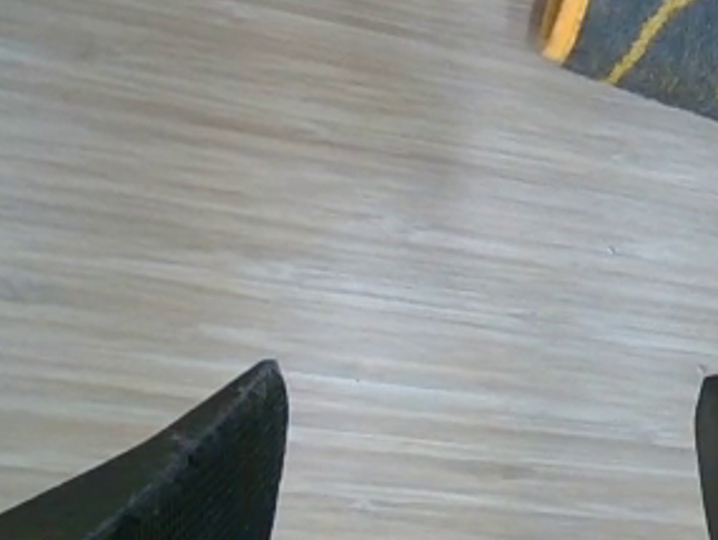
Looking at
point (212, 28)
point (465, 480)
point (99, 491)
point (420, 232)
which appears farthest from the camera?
point (465, 480)

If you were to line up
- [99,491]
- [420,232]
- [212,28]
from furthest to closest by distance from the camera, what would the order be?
[420,232] > [212,28] > [99,491]

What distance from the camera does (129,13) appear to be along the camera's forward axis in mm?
270

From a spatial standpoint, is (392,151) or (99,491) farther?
(392,151)

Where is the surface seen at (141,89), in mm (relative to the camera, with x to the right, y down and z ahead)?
(-57, -48, 276)

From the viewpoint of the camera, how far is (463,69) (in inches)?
11.01

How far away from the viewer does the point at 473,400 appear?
1.013ft

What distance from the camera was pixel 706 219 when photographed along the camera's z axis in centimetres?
29.7

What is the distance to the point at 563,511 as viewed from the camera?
0.323 meters

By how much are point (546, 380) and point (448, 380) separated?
0.032 meters

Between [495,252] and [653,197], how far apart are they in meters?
0.052

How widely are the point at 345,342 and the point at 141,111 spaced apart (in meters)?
0.087

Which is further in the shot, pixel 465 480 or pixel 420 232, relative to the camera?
pixel 465 480

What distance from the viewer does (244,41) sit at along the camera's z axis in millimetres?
274

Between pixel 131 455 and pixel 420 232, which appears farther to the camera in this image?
pixel 420 232

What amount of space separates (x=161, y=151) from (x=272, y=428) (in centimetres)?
15.5

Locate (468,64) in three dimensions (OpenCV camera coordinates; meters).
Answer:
(0.031, -0.059, 0.279)

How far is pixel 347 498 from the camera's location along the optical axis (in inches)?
12.40

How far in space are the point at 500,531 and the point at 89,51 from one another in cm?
19.2

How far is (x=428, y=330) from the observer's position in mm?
301

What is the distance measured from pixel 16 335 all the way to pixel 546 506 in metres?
0.170

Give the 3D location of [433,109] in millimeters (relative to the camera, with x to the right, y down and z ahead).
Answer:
(21, -46, 282)

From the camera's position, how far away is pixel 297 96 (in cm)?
27.9
